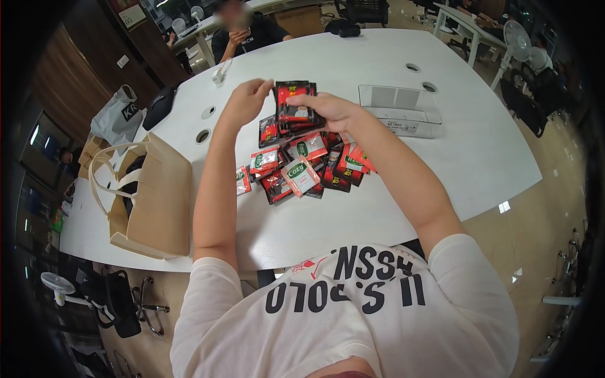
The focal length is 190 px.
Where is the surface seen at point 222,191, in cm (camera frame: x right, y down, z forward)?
(-14.8, 0.6, 32.1)

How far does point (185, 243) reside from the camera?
41.0cm

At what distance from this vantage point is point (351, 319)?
192mm

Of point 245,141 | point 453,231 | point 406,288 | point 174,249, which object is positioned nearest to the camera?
point 406,288

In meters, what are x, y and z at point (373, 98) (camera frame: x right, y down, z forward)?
(0.184, -0.244, 0.462)

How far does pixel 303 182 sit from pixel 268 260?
7.27 inches

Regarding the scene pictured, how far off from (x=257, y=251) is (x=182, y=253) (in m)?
0.21

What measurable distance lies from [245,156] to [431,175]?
435mm

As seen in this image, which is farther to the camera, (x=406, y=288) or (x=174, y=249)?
(x=174, y=249)

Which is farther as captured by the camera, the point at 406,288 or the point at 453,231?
the point at 453,231

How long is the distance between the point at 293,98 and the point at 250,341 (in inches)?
15.10

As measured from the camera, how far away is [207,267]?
28.1 centimetres

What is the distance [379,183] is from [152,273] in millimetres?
1868

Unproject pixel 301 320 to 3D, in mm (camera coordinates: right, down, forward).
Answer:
(-7, 177, 213)

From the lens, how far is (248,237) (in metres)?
0.41

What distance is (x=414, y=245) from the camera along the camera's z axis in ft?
1.20

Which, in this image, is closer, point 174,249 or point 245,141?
point 174,249

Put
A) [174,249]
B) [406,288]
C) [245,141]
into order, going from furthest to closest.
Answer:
1. [245,141]
2. [174,249]
3. [406,288]

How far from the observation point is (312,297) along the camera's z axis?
0.26 metres

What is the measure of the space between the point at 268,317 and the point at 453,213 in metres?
0.34

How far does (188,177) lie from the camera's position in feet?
1.64

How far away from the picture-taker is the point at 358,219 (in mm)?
392

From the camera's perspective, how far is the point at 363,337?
0.507ft
